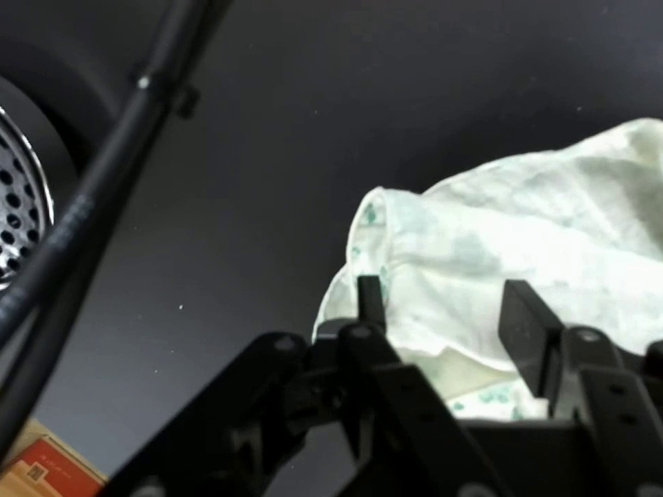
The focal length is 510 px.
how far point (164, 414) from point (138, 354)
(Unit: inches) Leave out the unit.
1.5
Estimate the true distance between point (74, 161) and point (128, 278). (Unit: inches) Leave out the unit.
2.2
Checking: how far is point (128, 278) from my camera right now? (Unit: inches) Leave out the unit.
9.4
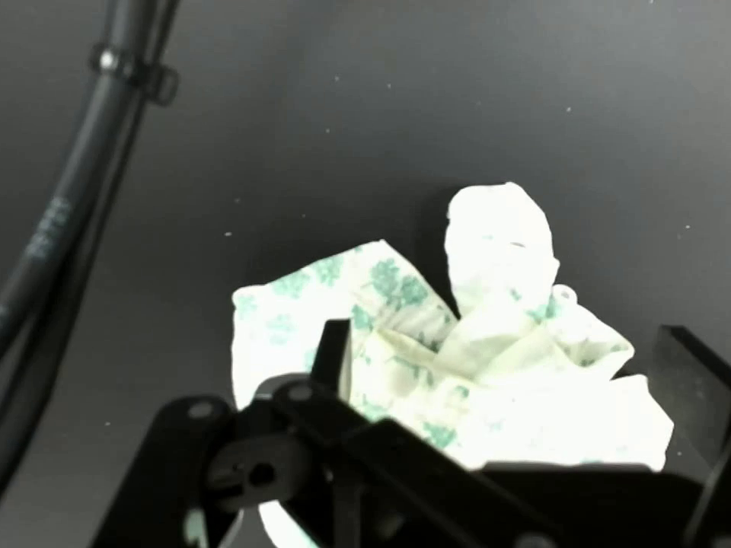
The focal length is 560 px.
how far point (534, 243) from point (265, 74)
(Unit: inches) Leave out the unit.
4.4
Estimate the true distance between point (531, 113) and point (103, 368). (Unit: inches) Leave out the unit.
7.6
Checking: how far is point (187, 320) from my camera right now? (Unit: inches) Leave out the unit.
8.8
